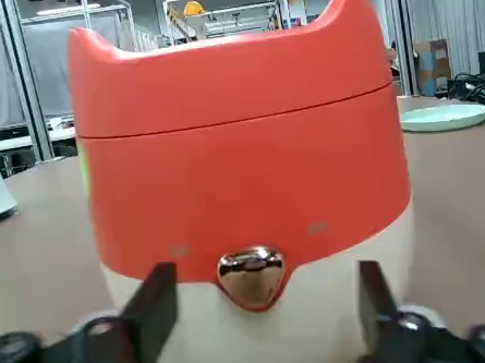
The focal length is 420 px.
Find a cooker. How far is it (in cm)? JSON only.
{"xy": [271, 318], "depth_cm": 17.3}
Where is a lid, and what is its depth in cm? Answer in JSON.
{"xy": [237, 80], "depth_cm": 15.7}
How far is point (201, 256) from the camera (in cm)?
16.6
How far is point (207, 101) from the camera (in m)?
0.157
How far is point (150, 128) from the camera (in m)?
0.160
